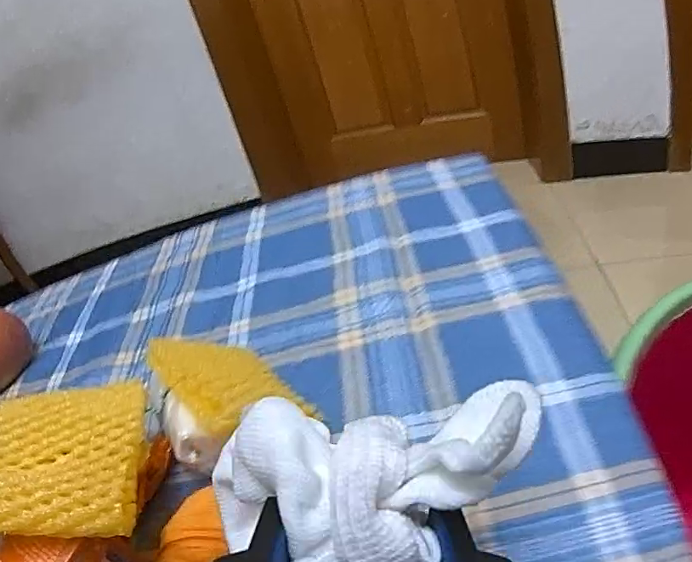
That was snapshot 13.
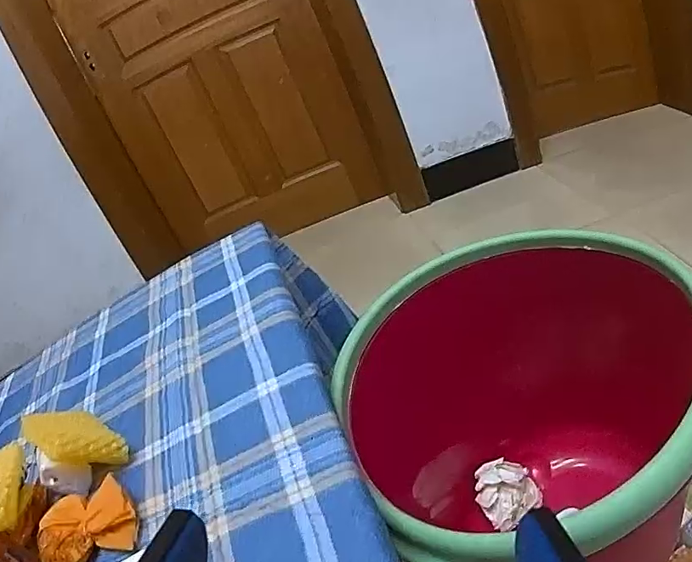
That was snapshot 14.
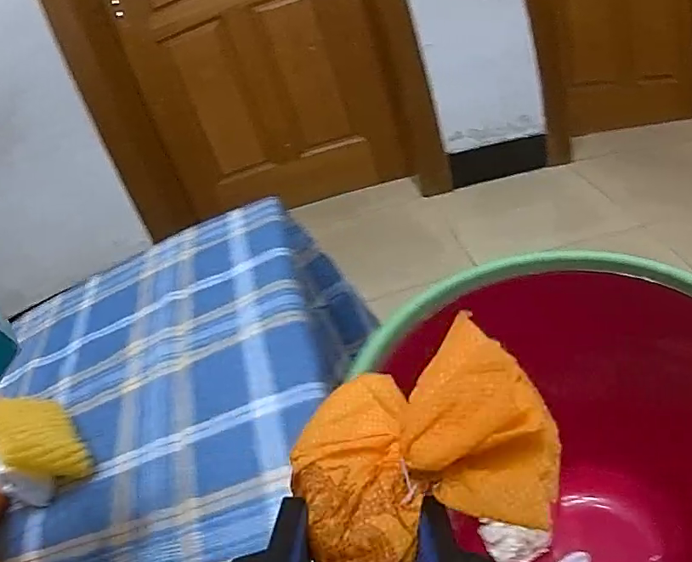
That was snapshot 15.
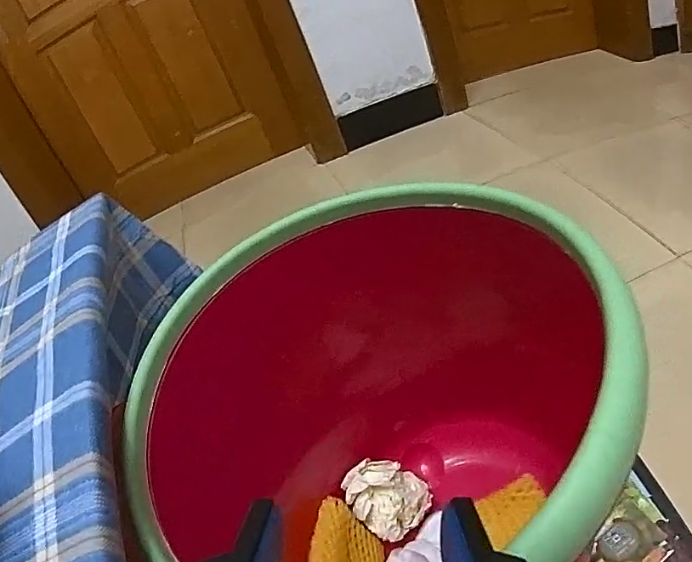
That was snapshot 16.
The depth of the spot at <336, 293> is 0.33m.
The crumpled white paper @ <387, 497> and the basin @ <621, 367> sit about 0.27m from each other.
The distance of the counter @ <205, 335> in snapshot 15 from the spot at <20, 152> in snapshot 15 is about 1.51m.
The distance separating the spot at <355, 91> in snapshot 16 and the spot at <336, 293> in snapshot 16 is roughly 1.37m.
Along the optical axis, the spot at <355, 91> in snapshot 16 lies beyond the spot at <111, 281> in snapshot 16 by 1.22m.
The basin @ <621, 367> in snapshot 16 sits 0.15m from the camera.
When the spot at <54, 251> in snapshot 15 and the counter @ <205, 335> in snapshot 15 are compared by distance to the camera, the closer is the counter @ <205, 335> in snapshot 15.
